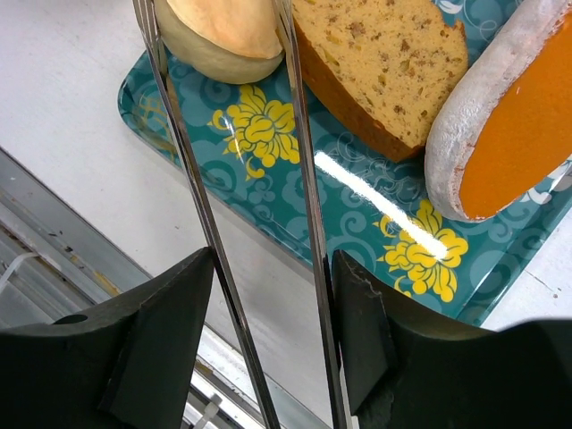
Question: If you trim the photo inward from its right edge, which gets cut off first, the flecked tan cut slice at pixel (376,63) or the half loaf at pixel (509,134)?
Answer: the half loaf

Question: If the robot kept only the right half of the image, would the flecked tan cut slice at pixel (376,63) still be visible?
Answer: yes

